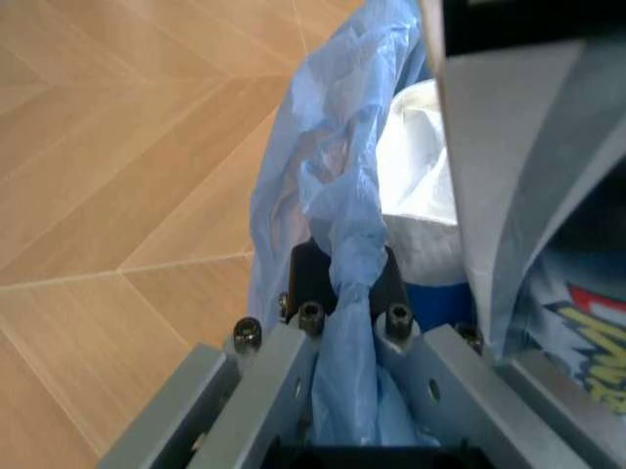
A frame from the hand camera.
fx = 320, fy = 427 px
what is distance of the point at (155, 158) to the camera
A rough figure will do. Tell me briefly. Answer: About 0.62 metres from the camera.
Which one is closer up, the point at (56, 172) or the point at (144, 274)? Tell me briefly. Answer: Closer: the point at (144, 274)
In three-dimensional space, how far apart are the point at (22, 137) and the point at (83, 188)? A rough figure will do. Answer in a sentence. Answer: They're about 0.18 metres apart.
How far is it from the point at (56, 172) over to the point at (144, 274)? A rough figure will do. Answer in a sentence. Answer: They're about 0.26 metres apart.
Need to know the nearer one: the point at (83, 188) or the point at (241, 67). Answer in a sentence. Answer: That would be the point at (83, 188).
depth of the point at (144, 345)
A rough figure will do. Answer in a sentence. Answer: The point at (144, 345) sits about 0.46 metres away.
